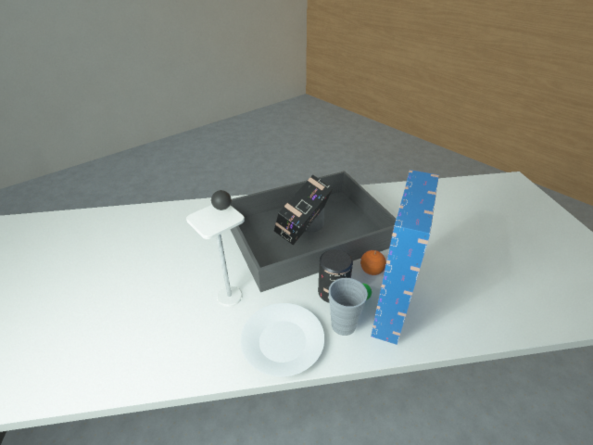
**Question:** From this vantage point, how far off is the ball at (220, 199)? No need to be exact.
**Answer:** That's 70 centimetres.

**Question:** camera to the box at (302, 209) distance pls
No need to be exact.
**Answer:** 86 centimetres or so.

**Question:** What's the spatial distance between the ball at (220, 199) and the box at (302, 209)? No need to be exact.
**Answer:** About 23 centimetres.

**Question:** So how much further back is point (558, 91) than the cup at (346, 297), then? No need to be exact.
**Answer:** 152 centimetres.

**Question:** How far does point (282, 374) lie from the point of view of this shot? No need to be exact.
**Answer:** Approximately 69 centimetres.

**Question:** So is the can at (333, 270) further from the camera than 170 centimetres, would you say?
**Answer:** No.

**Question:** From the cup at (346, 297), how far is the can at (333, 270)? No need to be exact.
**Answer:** Roughly 7 centimetres.

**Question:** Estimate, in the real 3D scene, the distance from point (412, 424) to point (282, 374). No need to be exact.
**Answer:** About 93 centimetres, straight-line.

